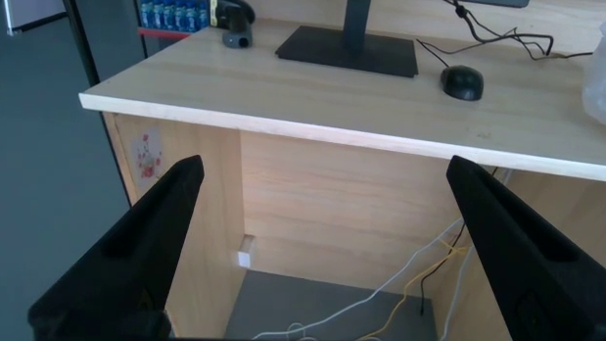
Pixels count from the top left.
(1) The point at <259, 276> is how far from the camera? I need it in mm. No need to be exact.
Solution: 1196 millimeters, roughly.
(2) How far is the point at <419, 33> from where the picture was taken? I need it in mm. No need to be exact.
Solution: That's 718 millimeters.
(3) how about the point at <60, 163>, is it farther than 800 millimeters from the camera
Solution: yes
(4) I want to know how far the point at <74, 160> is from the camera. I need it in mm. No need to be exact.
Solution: Somewhere near 1705 millimeters.
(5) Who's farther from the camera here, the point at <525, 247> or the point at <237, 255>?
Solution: That would be the point at <237, 255>.
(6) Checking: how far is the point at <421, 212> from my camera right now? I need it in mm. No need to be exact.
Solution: The camera is 958 millimeters from the point at <421, 212>.
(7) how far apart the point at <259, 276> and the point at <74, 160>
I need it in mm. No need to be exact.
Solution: Around 1267 millimeters.
